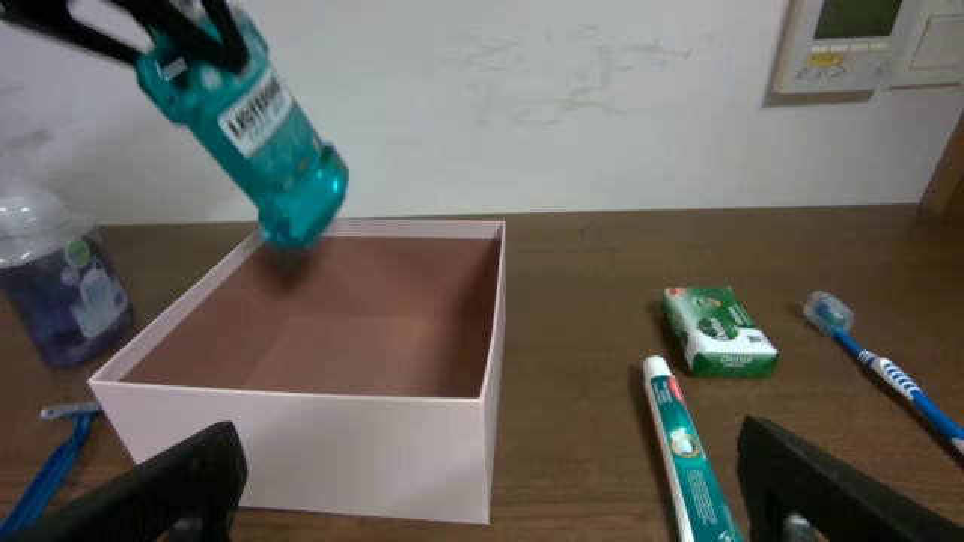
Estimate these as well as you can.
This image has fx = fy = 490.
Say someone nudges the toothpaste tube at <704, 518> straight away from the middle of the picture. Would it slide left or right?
right
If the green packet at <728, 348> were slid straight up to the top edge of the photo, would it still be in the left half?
no
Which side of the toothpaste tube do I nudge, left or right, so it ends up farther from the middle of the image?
left
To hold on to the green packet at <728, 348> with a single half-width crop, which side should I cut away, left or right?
left
